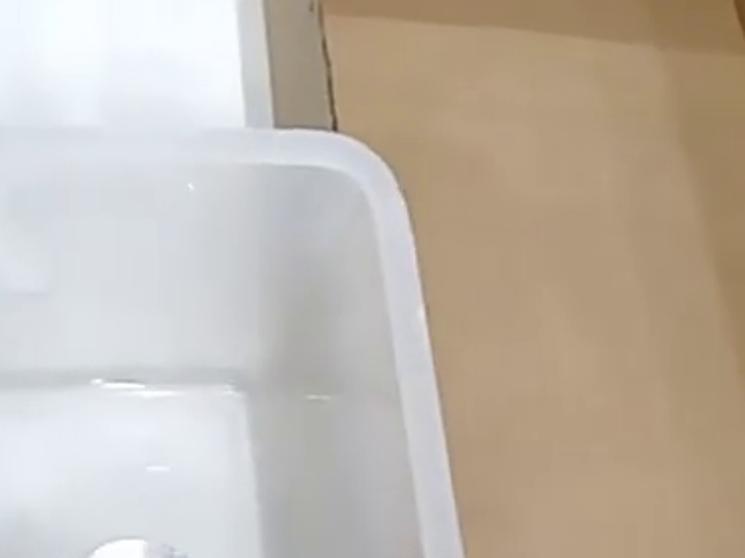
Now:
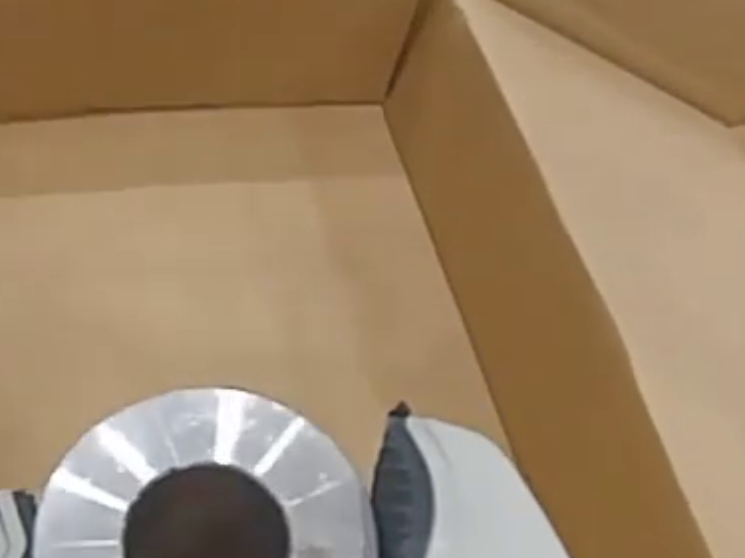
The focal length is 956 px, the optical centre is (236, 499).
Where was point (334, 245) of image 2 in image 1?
[678, 118]
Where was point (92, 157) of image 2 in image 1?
out of view
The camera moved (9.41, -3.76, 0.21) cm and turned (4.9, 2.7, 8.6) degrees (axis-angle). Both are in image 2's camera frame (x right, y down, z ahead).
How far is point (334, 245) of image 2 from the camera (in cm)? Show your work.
Match in image 1: (678, 118)
Lens distortion: too large to triangulate
Depth ≈ 37.7 cm
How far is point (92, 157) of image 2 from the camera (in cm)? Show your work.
Match in image 1: out of view, so can't triangulate
Depth ≈ 37.8 cm
